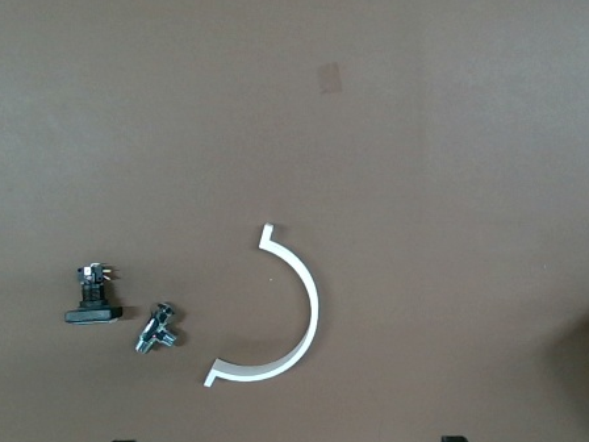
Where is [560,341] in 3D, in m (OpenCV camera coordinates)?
(0.307, 0.138, 0.558)

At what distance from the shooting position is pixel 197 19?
0.544 m

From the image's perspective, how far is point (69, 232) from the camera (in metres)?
0.574

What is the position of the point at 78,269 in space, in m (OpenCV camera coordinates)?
(-0.240, 0.054, 0.578)

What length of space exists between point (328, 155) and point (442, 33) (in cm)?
17.2

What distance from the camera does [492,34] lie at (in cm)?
52.9

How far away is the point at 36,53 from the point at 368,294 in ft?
1.425

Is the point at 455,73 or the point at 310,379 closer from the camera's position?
the point at 455,73

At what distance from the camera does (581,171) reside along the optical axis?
1.766 feet

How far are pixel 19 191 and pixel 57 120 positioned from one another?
0.089m

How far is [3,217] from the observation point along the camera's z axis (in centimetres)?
57.7

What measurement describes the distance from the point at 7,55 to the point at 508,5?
52.2 cm

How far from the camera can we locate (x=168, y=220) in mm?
568

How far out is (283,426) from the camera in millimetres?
586

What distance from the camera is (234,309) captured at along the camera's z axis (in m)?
0.574

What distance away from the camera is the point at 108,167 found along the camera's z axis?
0.565m

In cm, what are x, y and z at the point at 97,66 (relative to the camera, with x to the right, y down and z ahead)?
(-20.4, -16.0, 55.4)

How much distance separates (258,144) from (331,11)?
155 mm

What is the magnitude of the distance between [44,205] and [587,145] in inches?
23.34

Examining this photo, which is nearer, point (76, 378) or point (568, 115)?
point (568, 115)
